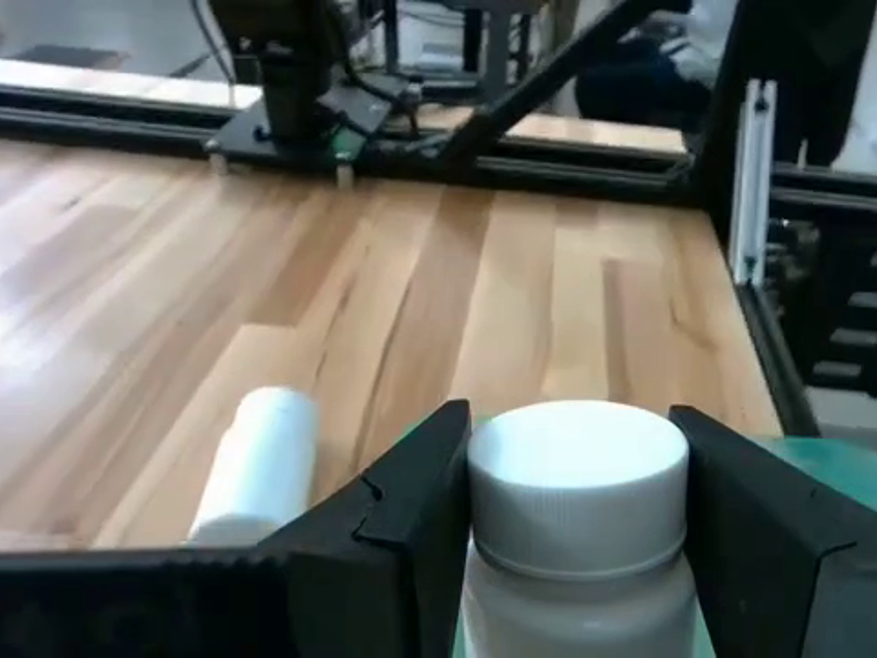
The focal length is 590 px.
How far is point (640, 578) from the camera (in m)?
0.083
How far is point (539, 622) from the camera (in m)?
0.082
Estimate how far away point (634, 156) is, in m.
0.536
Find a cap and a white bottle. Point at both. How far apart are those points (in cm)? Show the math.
Cap: pixel (576, 459), depth: about 8.7 cm
White bottle: pixel (580, 587), depth: about 8.2 cm
Gap across the image: about 1.7 cm
Depth gap = 8.7 - 8.2 = 0.5 cm
Distance = sqrt(gap across the image^2 + depth gap^2) = sqrt(1.7^2 + 0.5^2) = 1.8 cm
